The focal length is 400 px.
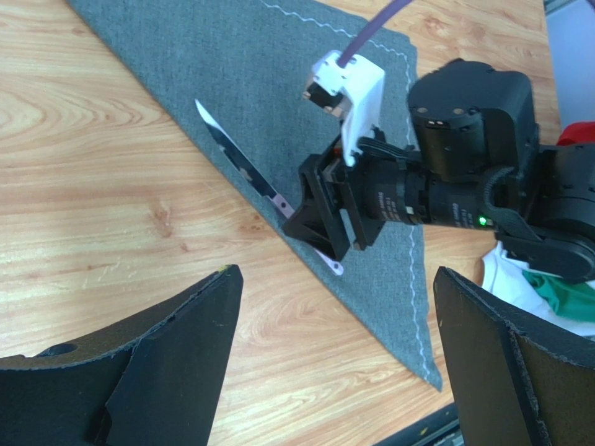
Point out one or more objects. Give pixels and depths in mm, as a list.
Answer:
- dark grey napkin (253,83): 432 mm
- lilac-pink handle (282,205): 430 mm

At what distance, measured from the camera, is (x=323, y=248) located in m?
0.378

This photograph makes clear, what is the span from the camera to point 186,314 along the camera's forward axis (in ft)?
0.331

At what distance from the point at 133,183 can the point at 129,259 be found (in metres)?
0.067

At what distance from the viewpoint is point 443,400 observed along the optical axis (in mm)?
526

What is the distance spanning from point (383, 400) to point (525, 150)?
1.176 ft

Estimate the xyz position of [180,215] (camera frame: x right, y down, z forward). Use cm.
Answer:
(-10.7, -0.7, 38.4)

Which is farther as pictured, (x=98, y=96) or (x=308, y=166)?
(x=98, y=96)

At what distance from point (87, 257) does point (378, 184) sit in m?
0.243

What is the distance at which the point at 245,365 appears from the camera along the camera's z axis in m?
0.399

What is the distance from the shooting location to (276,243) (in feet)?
1.408

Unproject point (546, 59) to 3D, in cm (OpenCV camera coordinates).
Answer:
(50.0, -33.1, 75.9)

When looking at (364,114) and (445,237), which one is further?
(445,237)

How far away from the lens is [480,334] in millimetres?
96

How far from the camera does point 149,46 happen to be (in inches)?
15.12

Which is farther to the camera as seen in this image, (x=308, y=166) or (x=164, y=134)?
(x=164, y=134)

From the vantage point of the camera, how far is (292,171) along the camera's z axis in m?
0.446

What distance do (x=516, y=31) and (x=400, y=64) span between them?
34.7cm
